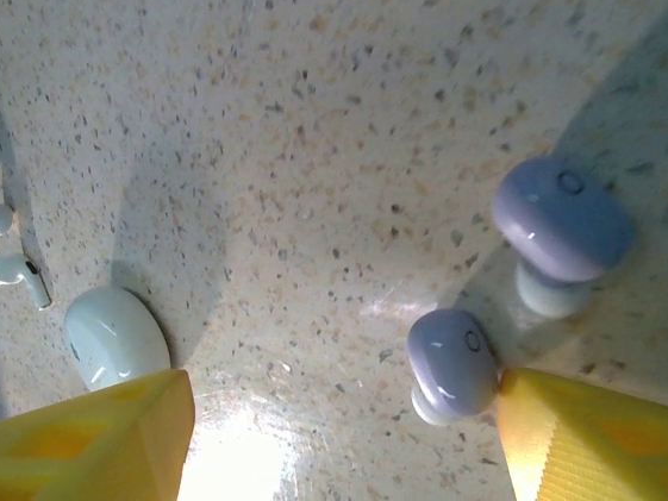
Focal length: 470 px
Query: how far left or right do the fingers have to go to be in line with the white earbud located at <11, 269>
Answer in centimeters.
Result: 15.9 cm to the left
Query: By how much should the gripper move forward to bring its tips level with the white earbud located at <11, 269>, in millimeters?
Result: around 120 mm
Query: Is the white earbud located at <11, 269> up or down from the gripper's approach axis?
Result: down
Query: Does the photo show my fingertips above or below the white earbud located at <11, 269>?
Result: below
